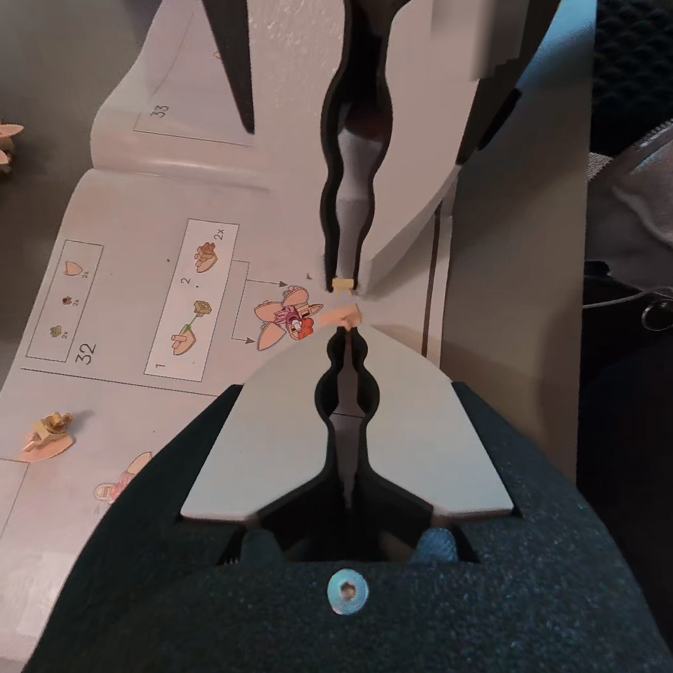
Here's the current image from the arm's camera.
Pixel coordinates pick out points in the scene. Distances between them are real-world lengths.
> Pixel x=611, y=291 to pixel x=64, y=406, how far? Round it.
37 cm.
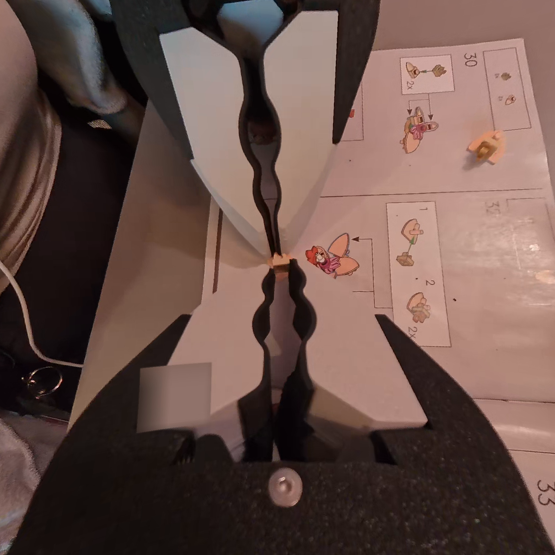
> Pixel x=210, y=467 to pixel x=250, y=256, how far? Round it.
11 cm.
